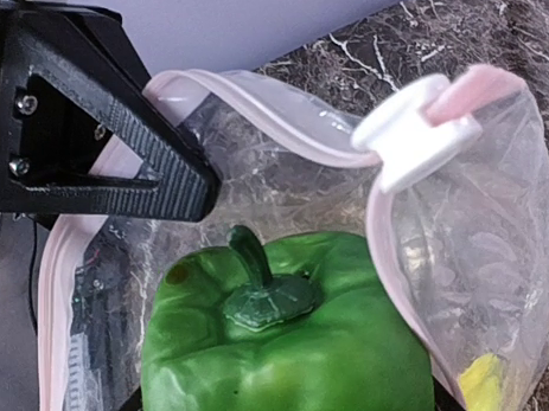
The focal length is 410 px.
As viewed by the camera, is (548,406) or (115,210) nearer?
(115,210)

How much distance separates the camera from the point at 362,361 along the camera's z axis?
0.067 m

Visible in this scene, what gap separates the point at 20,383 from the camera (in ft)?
1.551

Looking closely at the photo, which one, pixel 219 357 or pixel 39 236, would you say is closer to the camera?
pixel 219 357

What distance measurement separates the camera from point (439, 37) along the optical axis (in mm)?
462

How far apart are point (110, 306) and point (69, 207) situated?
402mm

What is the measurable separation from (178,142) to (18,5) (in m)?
0.072

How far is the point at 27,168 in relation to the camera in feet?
0.371

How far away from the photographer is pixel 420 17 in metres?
0.494

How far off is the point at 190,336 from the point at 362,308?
0.035 metres

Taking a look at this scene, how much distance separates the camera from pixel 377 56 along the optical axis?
48.9 cm

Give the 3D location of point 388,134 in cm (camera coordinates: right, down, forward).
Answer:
(2.2, -1.4, 7.6)

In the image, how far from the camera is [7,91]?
0.099 metres

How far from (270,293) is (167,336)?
2.4cm

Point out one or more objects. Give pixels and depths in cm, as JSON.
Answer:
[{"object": "white zipper slider", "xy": [413, 137], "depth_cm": 7.3}, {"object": "green pepper", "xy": [289, 378], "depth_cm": 6.6}]

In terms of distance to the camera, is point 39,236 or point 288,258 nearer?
point 288,258

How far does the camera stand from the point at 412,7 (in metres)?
0.511

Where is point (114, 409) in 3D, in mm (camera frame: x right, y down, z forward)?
(-181, 230, 395)
